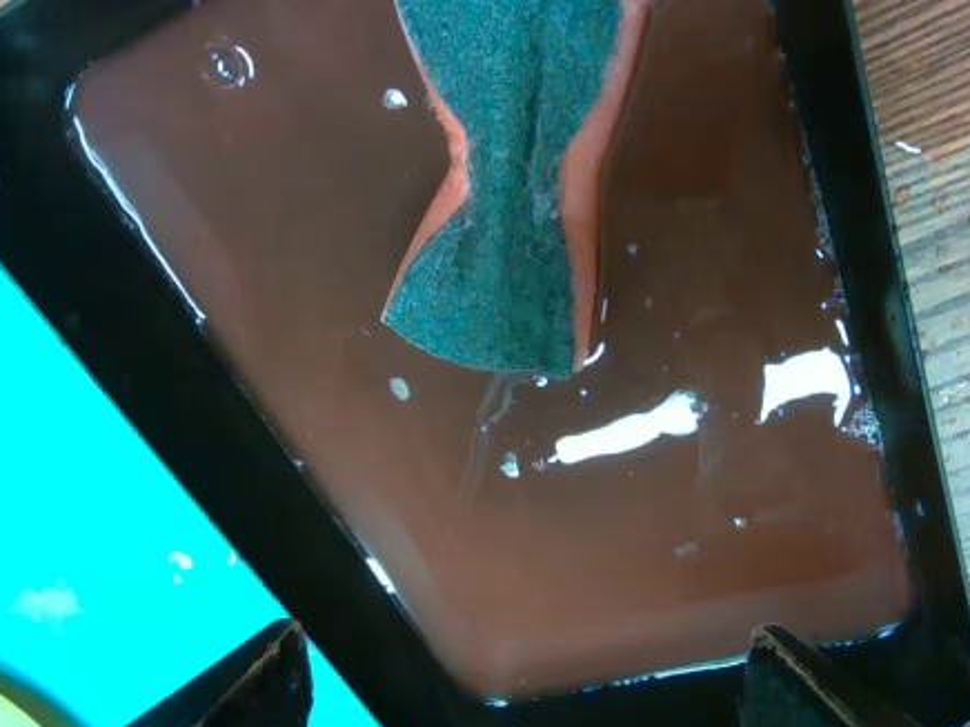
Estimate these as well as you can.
Does the hand have to go higher or lower in its camera image to point at the sponge?
Up.
Estimate how much forward motion is left before the fingertips draw level with the sponge. A rough figure will do.
0.08 m.
